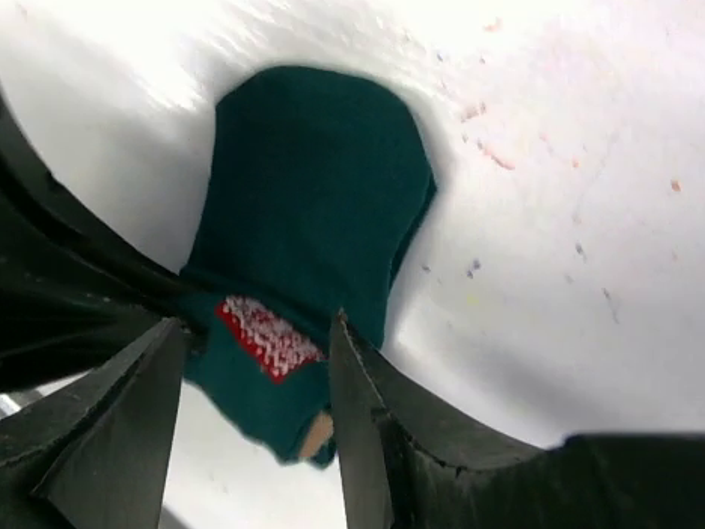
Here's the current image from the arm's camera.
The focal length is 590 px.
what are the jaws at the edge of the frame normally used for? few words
Gripping and picking things up
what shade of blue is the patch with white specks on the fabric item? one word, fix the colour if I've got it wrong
Red
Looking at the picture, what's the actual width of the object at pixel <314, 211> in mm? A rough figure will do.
80 mm
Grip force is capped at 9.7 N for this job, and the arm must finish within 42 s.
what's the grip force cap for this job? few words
9.7 N
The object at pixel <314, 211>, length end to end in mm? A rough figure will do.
134 mm
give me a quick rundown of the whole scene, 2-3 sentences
A dark green folded fabric item lies on a white surface marked with small coloured specks and stains. It has a red area with white specks and a small tan area near its lower end. Black gripper parts reach in from the left and bottom of the frame.
